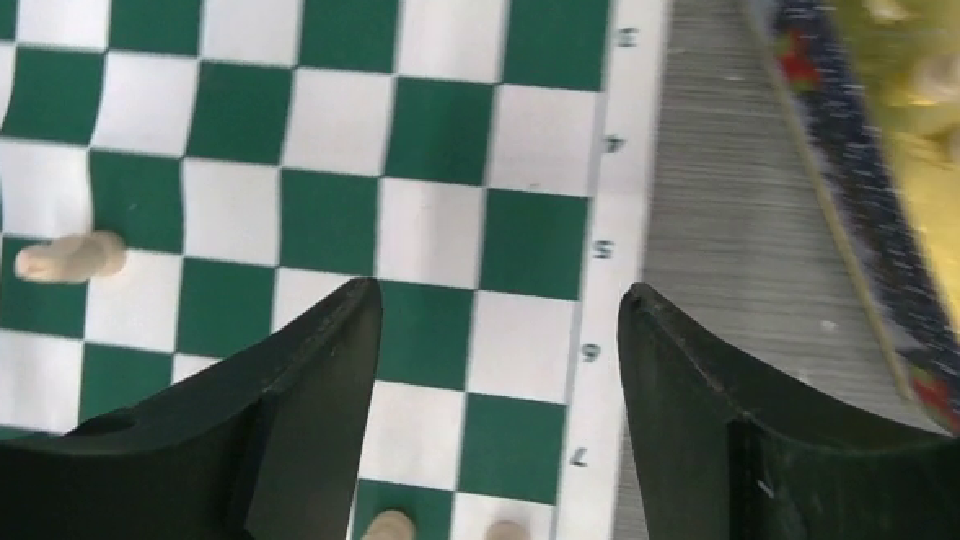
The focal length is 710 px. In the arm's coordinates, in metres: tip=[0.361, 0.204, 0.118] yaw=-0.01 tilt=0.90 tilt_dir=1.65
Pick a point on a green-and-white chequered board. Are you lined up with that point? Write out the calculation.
Green-and-white chequered board: at (317, 98)
Where the gripper would land, going straight down: (528, 271)
Gap right in the image ~ -0.076 m
Gap up in the image ~ 0.061 m
Image right, in the arm's axes = (cos(yaw), sin(yaw)) = (cos(-0.01), sin(-0.01)) = (1.000, -0.010)
Image up, in the arm's axes = (-sin(yaw), cos(yaw)) = (0.010, 1.000)
Move = gap right * image right + gap up * image up = -0.076 * (1.000, -0.010) + 0.061 * (0.010, 1.000) = (-0.075, 0.062) m
Goal = tip + move = (0.361, 0.204) + (-0.075, 0.062) = (0.286, 0.266) m
Distance to move = sqrt((-0.075)**2 + 0.062**2) = 0.097 m
Lined up (within 0.02 m)? 0.097 >= 0.02, so no
